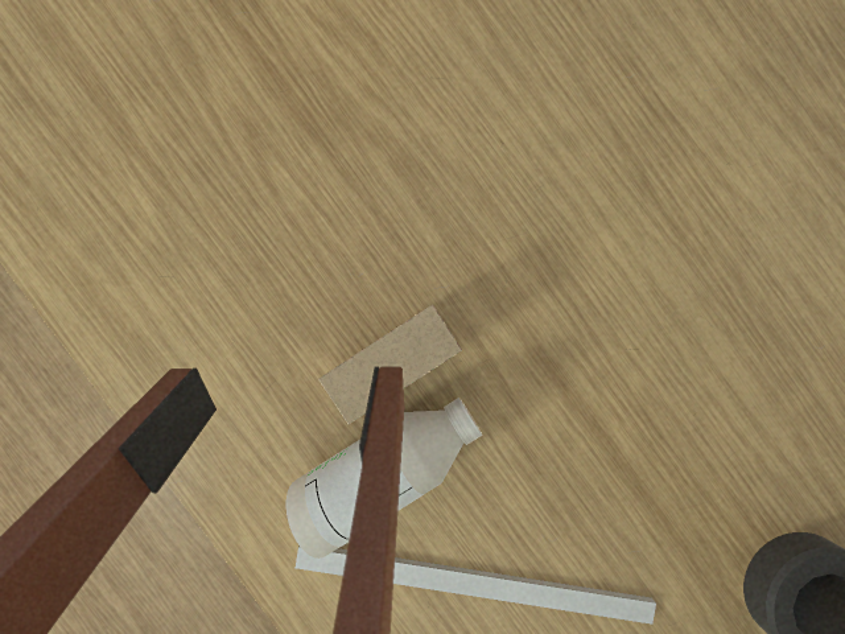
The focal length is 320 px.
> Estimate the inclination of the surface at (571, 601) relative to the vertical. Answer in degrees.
90 deg.
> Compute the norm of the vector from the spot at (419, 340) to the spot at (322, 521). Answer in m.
0.129 meters.
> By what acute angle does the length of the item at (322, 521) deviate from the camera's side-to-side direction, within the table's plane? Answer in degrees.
32 deg.
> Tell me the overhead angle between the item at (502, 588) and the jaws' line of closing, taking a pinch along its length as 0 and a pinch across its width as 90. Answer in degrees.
10 deg.
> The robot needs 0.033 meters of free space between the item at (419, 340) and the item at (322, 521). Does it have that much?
No.
